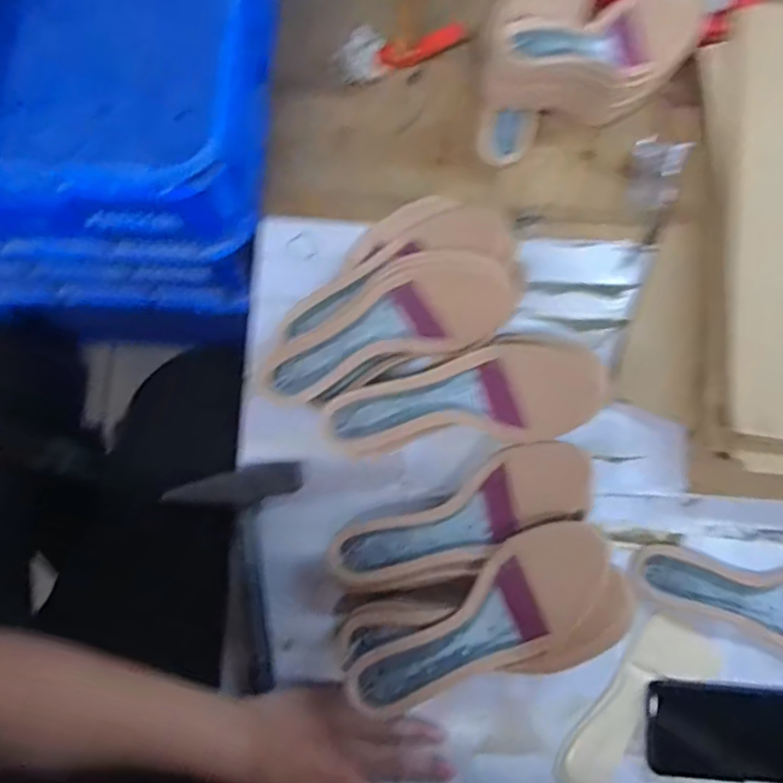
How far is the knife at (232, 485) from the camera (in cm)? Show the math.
Edges: (166, 502), (299, 462)
Actual size across the view ≈ 12.7 cm
Size in pixels = √((299 - 166)² + (502 - 462)²) = 139 px
Focal length ≈ 630 px
Depth = focal length · actual size / size in pixels = 630 · 12.7 / 139 = 57.6 cm
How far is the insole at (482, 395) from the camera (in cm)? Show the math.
Edges: (324, 408), (609, 386)
Actual size across the view ≈ 24.7 cm
Size in pixels = √((609 - 324)² + (408 - 386)²) = 286 px
Depth = focal length · actual size / size in pixels = 630 · 24.7 / 286 = 54.4 cm
